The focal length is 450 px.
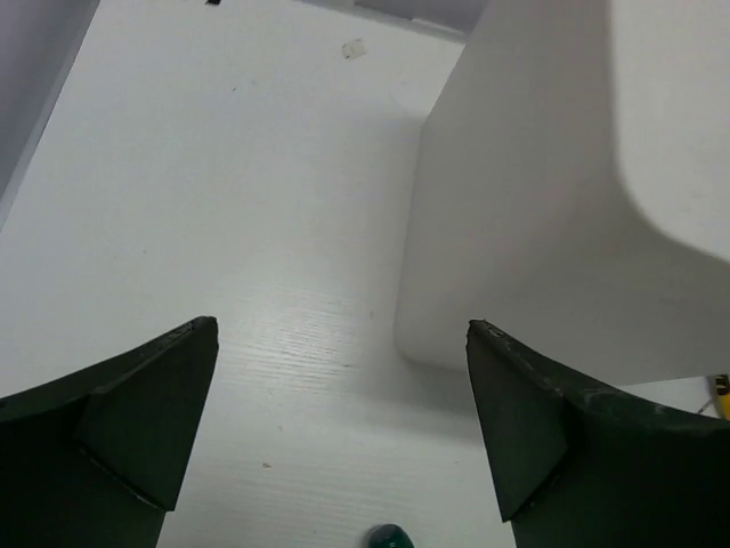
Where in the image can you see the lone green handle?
(388, 537)

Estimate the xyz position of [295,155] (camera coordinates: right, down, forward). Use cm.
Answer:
(-6.0, -12.2, 44.5)

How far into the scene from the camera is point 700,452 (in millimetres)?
48

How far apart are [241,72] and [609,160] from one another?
413 mm

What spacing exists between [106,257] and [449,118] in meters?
0.315

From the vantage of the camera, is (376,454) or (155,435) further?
(376,454)

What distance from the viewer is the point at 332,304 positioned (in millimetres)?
404

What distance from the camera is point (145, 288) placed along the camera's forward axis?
0.378 metres

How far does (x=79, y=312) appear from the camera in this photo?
0.362 metres

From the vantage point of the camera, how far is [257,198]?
0.423 metres

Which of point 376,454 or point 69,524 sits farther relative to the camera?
point 376,454

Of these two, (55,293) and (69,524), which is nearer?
(69,524)

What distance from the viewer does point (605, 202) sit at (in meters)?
0.158

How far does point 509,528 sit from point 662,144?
1.099ft

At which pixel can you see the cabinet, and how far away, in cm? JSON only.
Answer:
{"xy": [548, 228], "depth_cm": 18.7}

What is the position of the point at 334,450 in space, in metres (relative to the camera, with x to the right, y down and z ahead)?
(-0.018, 0.141, 0.366)

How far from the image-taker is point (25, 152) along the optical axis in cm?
40.1

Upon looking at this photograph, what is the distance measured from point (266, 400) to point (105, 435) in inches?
11.50

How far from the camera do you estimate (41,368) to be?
34.4cm
